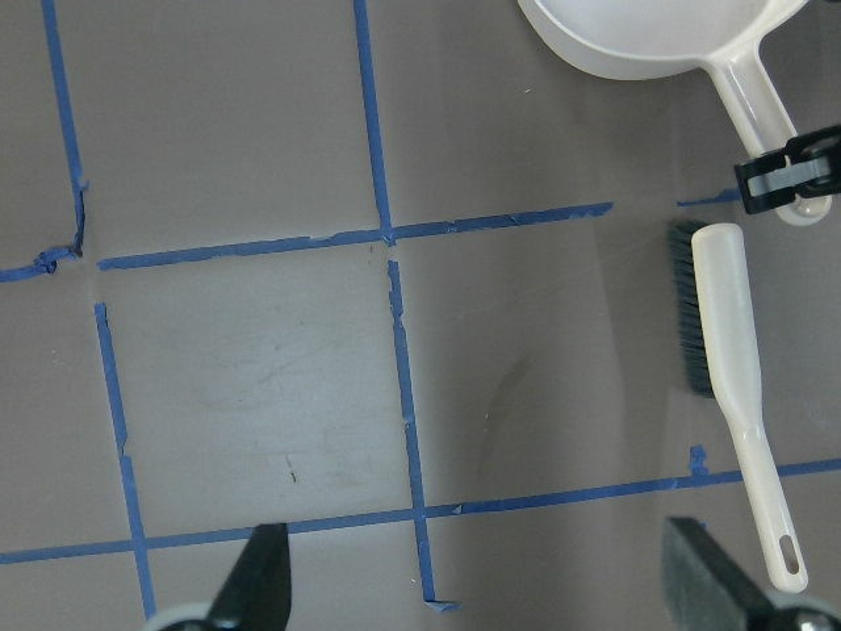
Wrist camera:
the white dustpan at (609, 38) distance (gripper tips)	17.5 inches
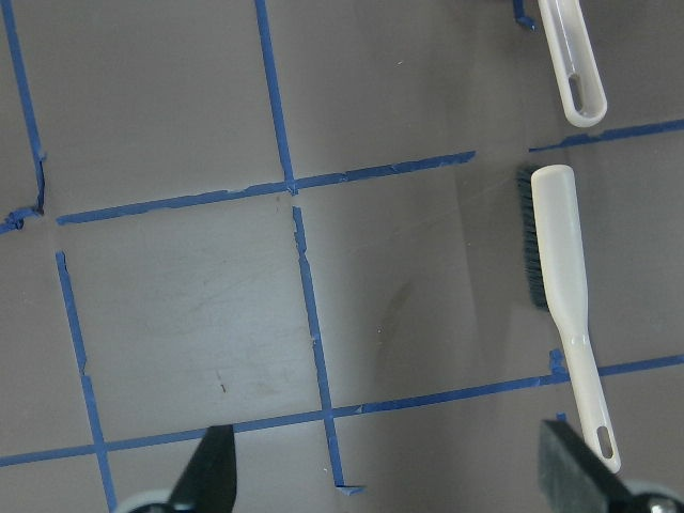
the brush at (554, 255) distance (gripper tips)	13.3 inches
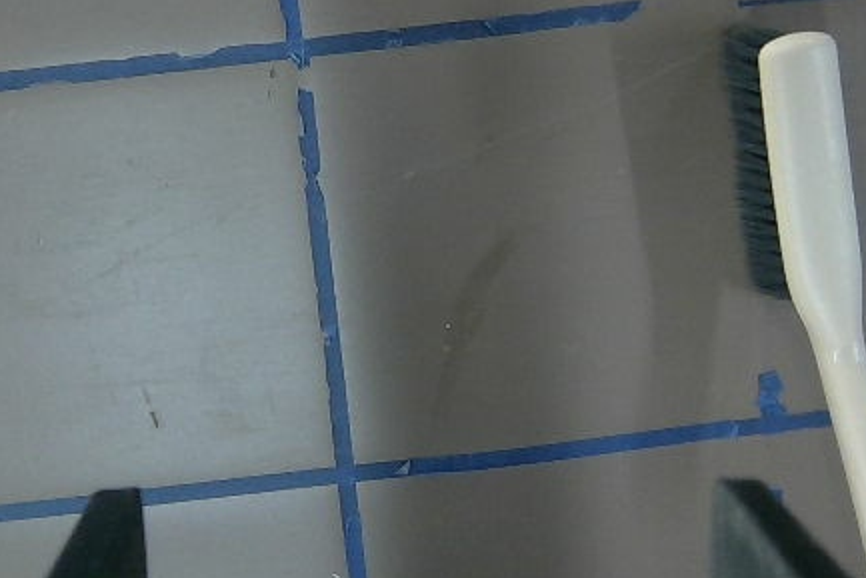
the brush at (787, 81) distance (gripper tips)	14.2 inches
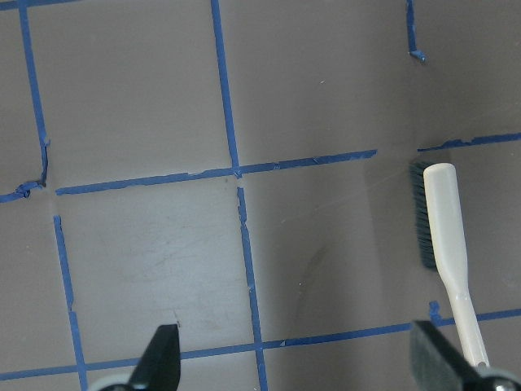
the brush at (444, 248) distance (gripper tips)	13.7 inches
